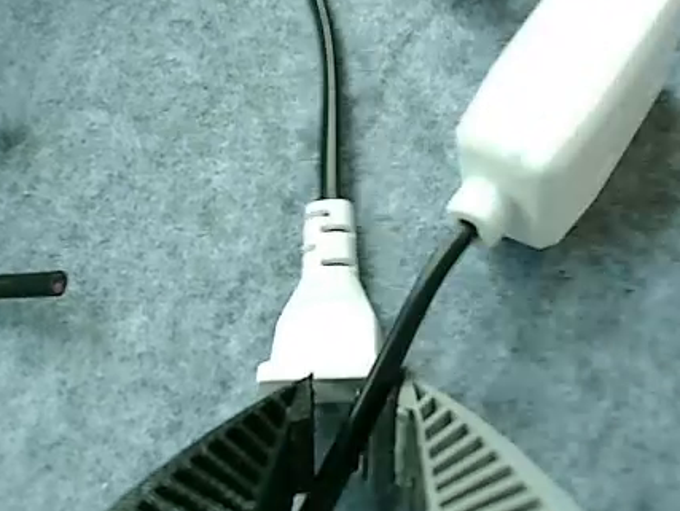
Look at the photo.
depth difference (point [83, 436] farther than the outlet socket @ [572, 81]) - 23 mm
point [166, 379] to point [540, 51] depth separation - 21 mm
closer to viewer point [70, 147] vs point [653, 164] - point [653, 164]
point [317, 273] depth from viewpoint - 129 mm
